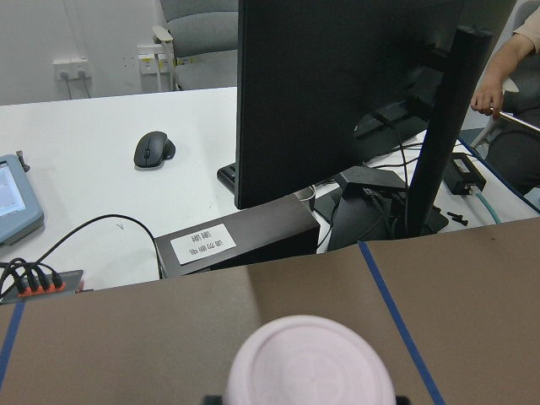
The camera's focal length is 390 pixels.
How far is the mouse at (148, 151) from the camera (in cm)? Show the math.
Real size ~ 8.5 cm
Endpoints: (134, 161), (169, 139)
Size in the image = sqrt((169 - 134)**2 + (161 - 139)**2) = 41 px
Depth = focal length * real size / size in the image = 390 * 8.5 / 41 = 80.9 cm
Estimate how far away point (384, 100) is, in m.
0.513
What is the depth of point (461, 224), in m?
0.679
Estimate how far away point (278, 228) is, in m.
0.568
